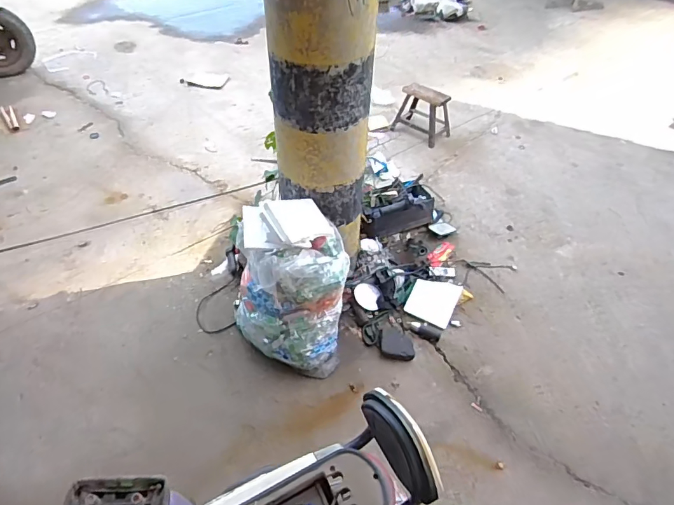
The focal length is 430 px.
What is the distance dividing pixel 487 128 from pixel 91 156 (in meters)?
2.077

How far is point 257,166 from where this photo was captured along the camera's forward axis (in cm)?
220.0

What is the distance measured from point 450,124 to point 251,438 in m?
1.752

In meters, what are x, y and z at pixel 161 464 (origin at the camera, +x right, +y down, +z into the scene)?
(-0.566, 0.681, 1.372)

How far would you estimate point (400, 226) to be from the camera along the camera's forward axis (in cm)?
189.2

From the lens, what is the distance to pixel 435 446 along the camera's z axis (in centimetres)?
137.8

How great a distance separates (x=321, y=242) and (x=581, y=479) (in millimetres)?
1033

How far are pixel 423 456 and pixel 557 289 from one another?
1283 millimetres

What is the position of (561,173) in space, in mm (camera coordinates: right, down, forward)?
(1026, -362, 2049)

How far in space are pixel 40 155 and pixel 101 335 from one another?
1269 mm

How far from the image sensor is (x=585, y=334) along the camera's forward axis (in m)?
1.564

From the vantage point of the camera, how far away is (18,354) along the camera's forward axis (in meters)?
1.575

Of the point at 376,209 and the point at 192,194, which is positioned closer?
the point at 376,209

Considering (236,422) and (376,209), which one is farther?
(376,209)

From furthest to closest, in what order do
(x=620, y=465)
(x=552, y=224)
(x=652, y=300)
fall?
1. (x=552, y=224)
2. (x=652, y=300)
3. (x=620, y=465)

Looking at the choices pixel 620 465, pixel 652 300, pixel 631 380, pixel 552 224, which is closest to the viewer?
pixel 620 465

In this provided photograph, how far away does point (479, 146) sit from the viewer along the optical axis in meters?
2.214

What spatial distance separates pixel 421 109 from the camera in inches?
86.69

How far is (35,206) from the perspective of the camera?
2.012m

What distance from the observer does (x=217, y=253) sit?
1.847 meters

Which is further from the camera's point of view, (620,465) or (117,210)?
(117,210)

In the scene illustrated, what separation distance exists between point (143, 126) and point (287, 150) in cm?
151.6

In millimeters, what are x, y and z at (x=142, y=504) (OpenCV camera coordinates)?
(-262, 337, 573)
